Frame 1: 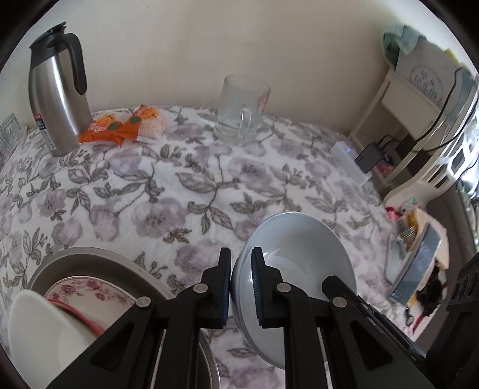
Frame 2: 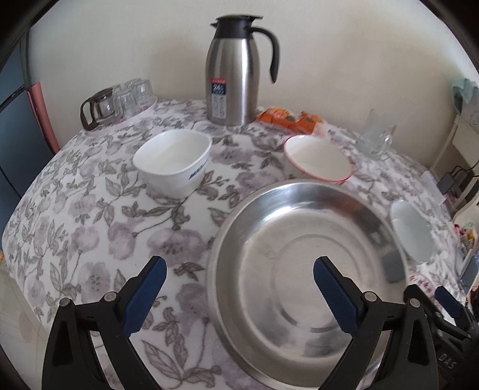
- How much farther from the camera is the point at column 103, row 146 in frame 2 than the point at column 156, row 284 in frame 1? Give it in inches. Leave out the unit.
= 8.8
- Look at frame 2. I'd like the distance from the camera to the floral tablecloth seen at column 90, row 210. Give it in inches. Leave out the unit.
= 9.6
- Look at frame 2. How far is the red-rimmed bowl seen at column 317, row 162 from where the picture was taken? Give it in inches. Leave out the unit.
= 12.1
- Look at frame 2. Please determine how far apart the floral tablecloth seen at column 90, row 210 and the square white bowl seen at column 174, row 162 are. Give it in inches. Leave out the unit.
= 7.1
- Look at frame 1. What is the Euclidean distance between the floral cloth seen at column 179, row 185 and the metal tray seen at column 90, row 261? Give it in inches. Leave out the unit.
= 6.4
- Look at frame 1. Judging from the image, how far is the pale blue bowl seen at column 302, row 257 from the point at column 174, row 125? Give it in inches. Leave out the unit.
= 12.8
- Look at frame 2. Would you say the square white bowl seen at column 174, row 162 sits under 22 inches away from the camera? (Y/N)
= Y
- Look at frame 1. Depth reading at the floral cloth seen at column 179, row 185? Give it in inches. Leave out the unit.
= 10.1
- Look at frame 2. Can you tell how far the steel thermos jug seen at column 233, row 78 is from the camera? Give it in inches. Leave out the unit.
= 12.5
